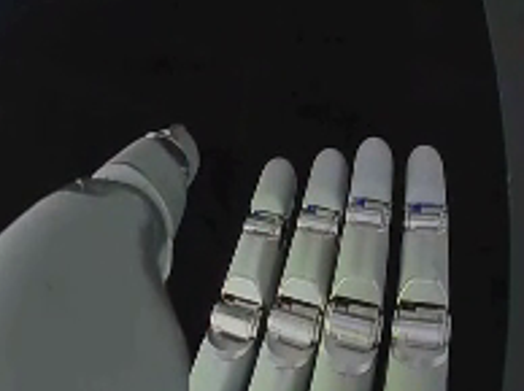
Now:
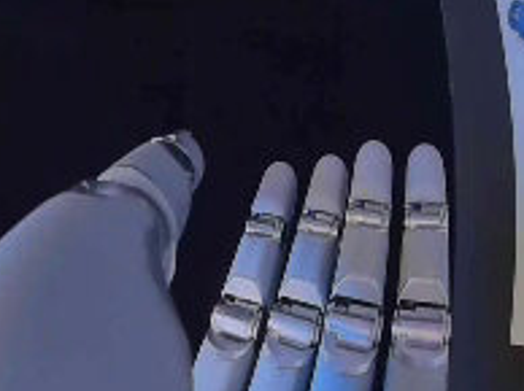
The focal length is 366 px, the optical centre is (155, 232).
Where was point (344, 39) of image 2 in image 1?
[395, 105]
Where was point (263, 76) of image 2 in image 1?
[315, 147]
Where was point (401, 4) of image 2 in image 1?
[451, 65]
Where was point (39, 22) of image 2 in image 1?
[89, 85]
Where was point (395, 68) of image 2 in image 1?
[446, 135]
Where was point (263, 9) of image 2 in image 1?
[314, 75]
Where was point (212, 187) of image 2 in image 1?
hidden
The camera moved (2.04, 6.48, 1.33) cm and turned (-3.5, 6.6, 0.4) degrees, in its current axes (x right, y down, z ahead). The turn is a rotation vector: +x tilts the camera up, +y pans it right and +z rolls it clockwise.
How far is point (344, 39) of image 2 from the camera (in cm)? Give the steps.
Match in image 1: (395, 105)
Lens distortion: too large to triangulate
Estimated depth ≈ 60.7 cm
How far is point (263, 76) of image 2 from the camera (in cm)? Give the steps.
Match in image 1: (315, 147)
Lens distortion: too large to triangulate
Estimated depth ≈ 64.2 cm
